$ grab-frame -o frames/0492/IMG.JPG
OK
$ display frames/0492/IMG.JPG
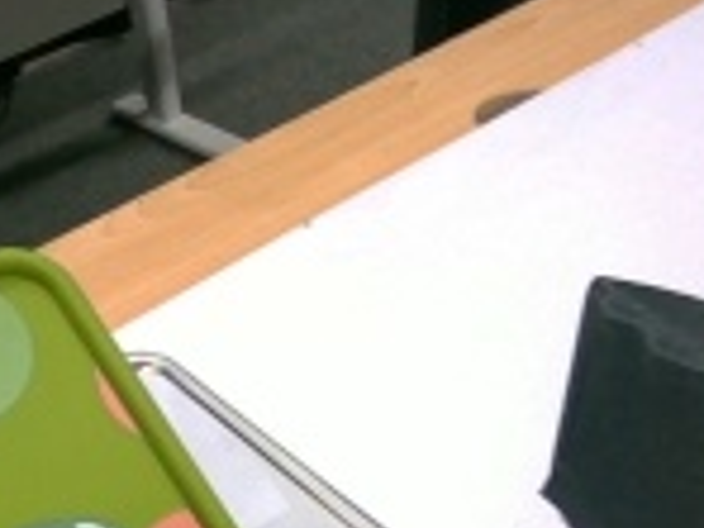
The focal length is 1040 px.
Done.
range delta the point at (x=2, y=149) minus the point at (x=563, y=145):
148.6 cm.
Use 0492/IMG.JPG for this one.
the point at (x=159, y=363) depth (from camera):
33.1 cm.
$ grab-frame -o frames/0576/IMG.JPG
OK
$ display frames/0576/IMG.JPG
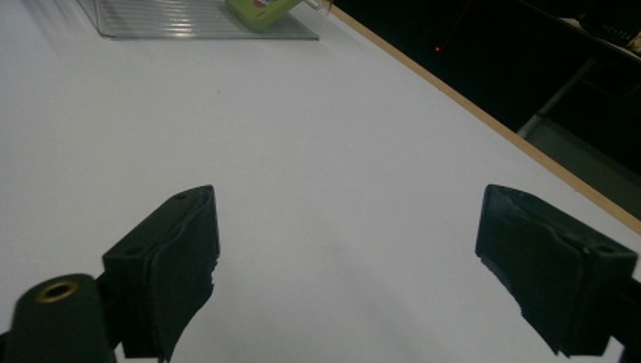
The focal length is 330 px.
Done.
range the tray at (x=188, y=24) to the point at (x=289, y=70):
11.3 cm.
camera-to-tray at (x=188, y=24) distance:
33.4 cm.
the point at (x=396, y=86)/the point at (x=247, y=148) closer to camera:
The point at (x=247, y=148).
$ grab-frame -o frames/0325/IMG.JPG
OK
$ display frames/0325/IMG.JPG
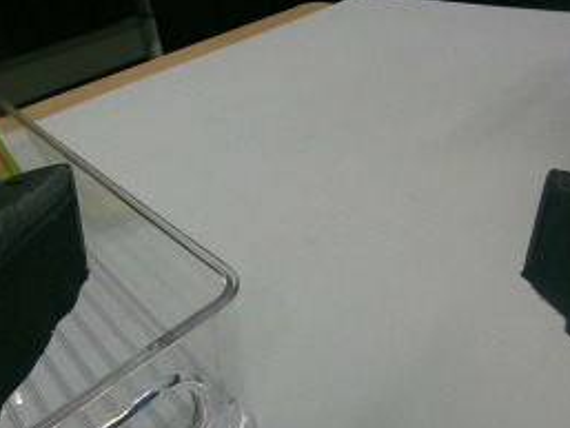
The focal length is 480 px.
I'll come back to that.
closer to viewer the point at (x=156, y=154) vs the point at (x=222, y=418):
The point at (x=222, y=418).
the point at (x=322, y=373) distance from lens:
19.4 cm.
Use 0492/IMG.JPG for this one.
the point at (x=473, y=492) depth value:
28.3 cm.
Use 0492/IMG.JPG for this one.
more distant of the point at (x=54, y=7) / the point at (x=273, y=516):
The point at (x=54, y=7).
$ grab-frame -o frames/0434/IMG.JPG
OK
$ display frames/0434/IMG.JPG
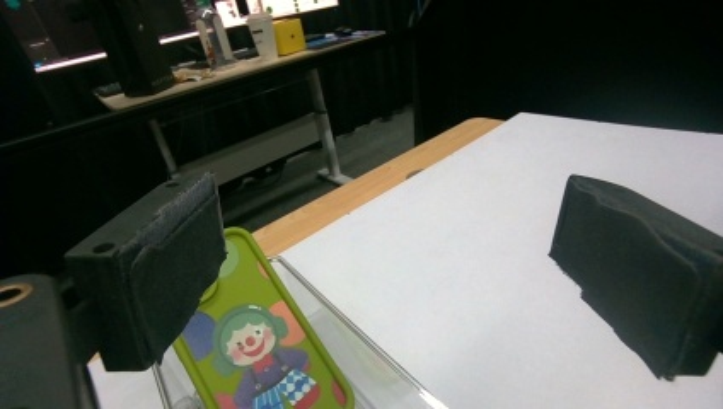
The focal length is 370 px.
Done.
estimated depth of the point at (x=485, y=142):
56.9 cm.
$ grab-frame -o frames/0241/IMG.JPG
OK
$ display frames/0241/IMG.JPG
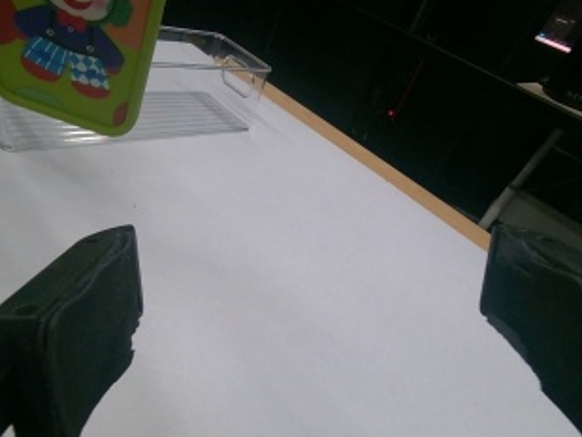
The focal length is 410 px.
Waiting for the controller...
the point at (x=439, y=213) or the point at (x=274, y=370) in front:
The point at (x=274, y=370).
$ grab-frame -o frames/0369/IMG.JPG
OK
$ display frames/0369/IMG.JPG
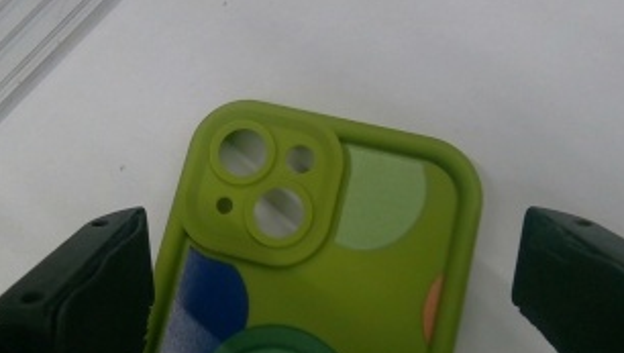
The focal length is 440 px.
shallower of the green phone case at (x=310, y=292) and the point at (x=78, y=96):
The green phone case at (x=310, y=292).
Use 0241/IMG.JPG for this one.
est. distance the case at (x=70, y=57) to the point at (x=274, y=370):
19.5 cm.
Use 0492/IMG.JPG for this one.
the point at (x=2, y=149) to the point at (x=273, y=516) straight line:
179.5 cm.
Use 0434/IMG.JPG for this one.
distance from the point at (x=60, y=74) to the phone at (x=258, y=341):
144.5 cm.
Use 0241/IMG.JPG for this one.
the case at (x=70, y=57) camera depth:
19.5 cm.
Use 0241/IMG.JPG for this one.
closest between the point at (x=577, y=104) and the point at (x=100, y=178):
The point at (x=100, y=178).
